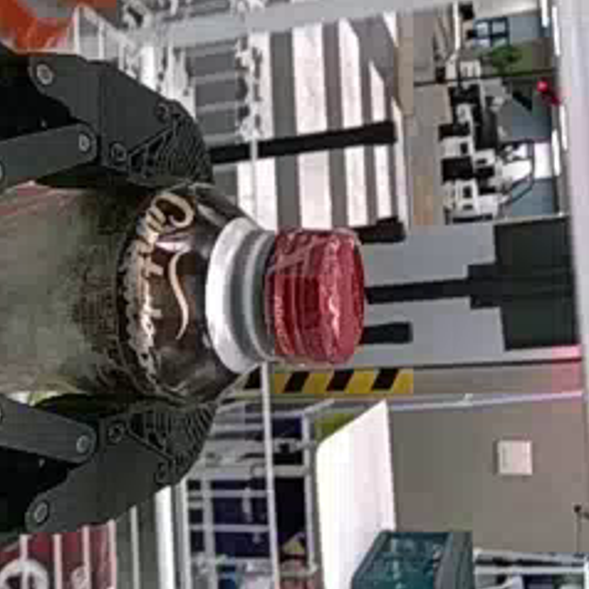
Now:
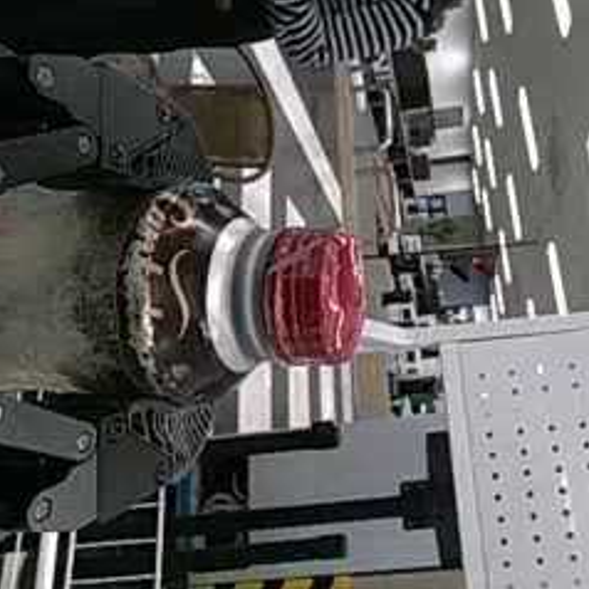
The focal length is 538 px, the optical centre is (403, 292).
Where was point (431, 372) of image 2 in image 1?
[488, 209]
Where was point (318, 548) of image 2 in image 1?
[385, 333]
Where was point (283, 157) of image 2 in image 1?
out of view
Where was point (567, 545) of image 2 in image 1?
out of view
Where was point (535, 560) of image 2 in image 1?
out of view
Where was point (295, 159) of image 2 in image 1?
out of view
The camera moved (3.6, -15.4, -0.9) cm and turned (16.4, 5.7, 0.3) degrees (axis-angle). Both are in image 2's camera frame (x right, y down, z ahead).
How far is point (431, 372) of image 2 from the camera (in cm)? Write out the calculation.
Match in image 1: (488, 209)
Lens distortion: small
Corrected for the turn = (488, 209) rotated by (-16.4, -5.7, -0.3) degrees = (433, 364)
Shift in y = 364 - 372 = -8 px, too small to triangulate
Depth by eye ≈ 929.2 cm
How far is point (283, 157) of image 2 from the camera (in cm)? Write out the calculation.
Match in image 1: out of view, so can't triangulate
Depth by eye ≈ 476.0 cm
